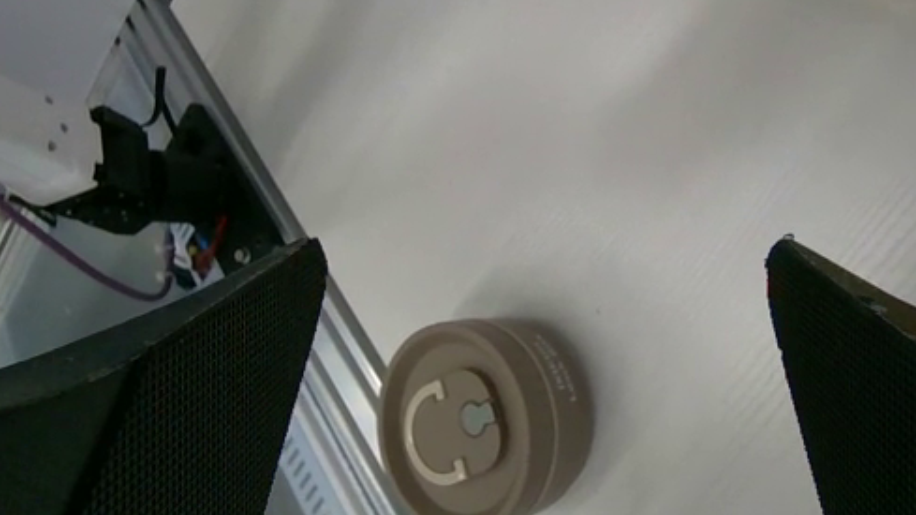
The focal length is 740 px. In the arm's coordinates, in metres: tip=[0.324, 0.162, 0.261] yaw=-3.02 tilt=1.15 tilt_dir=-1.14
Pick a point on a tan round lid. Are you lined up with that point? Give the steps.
Tan round lid: pixel (487, 411)
Spot straight below the gripper: (838, 272)
Offset right in the picture ~ -0.169 m
Offset up in the picture ~ -0.072 m
Picture right, in the arm's axes = (cos(yaw), sin(yaw)) = (cos(-3.02), sin(-3.02)) = (-0.993, -0.121)
Picture up, in the arm's axes = (-sin(yaw), cos(yaw)) = (0.121, -0.993)
Move = offset right * picture right + offset up * picture up = -0.169 * (-0.993, -0.121) + (-0.072) * (0.121, -0.993) = (0.159, 0.092) m
Target = tip + move = (0.324, 0.162) + (0.159, 0.092) = (0.483, 0.254) m
Distance to move = sqrt(0.159**2 + 0.092**2) = 0.184 m
Lined up (within 0.02 m)? 0.184 >= 0.02, so no
